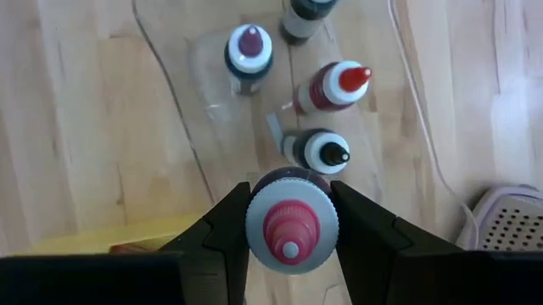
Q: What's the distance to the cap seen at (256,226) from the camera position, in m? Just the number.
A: 0.083
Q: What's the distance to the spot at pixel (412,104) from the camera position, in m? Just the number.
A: 0.293
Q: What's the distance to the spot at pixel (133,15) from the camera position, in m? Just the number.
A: 0.256
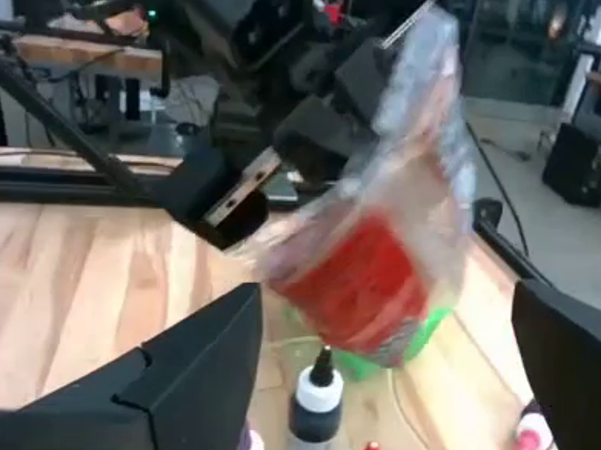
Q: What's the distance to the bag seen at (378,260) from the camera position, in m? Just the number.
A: 0.160
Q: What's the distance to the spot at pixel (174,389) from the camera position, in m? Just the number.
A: 0.067
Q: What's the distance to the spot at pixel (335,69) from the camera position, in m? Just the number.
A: 0.240
